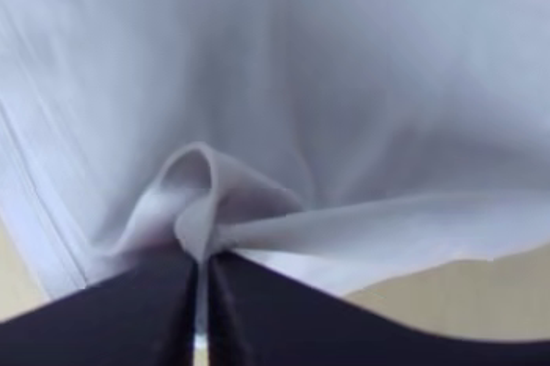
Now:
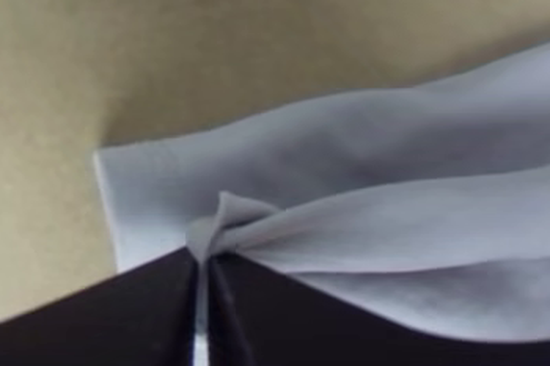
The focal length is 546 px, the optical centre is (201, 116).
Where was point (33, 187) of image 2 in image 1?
out of view
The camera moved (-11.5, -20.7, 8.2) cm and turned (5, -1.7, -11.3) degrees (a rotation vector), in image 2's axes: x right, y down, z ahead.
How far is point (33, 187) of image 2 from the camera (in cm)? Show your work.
Match in image 1: out of view, so can't triangulate
Estimated depth ≈ 14.7 cm
